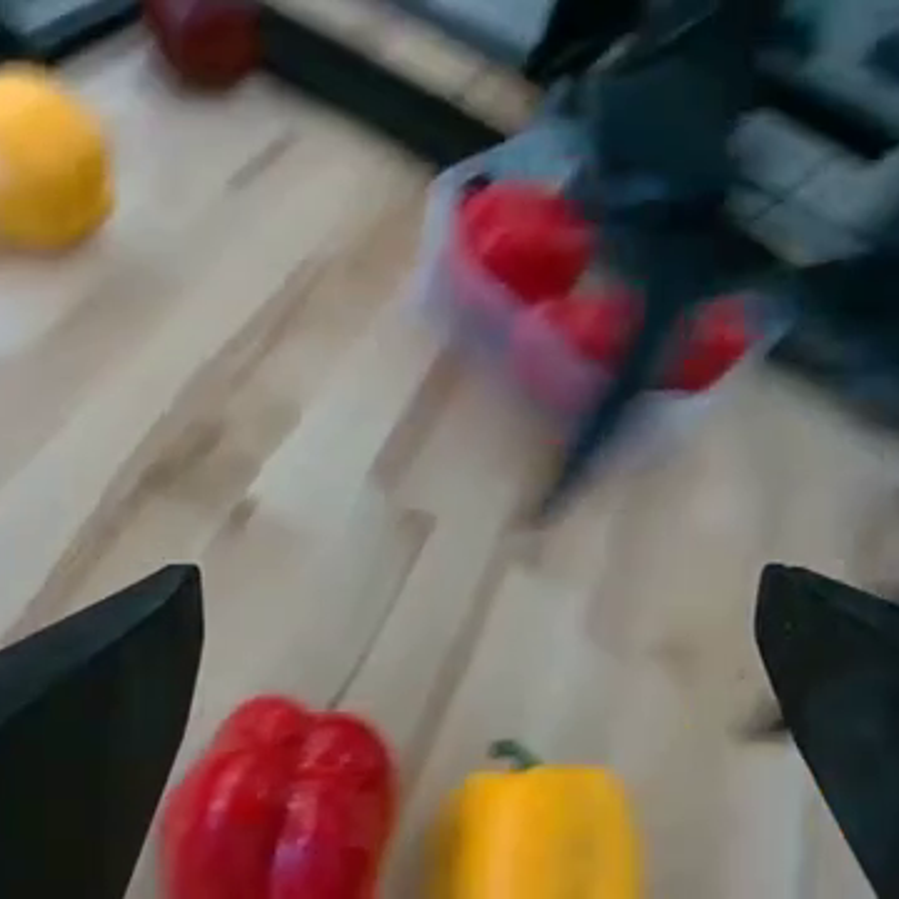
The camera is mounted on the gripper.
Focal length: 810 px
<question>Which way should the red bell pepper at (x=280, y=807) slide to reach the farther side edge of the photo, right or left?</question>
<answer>Right.</answer>
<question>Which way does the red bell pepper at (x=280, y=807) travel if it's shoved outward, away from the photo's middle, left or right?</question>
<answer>Left.</answer>
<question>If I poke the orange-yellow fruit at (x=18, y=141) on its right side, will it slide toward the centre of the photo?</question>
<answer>No.</answer>
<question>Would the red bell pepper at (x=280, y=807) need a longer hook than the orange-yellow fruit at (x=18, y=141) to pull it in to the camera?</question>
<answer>No.</answer>
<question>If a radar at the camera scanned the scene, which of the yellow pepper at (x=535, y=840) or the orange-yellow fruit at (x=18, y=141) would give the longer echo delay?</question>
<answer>The orange-yellow fruit.</answer>
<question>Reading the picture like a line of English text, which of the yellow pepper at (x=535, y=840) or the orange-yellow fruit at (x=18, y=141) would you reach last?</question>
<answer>The yellow pepper.</answer>
